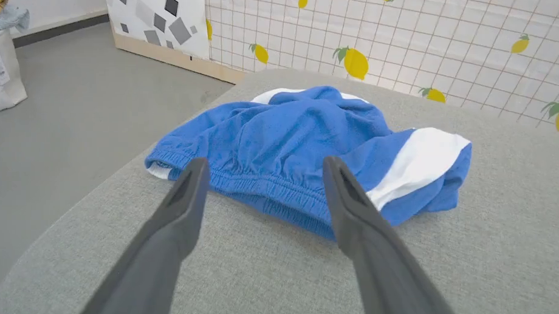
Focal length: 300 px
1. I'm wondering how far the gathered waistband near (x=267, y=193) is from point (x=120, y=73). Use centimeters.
130.8cm or so.
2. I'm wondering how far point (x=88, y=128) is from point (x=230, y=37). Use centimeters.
59.7cm or so.
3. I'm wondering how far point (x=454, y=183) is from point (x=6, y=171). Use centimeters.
104.6cm or so.
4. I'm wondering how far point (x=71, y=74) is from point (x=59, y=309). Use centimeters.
137.1cm or so.
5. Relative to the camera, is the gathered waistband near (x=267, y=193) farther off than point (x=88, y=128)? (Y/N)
N
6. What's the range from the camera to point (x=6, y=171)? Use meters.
About 0.760m from the camera.
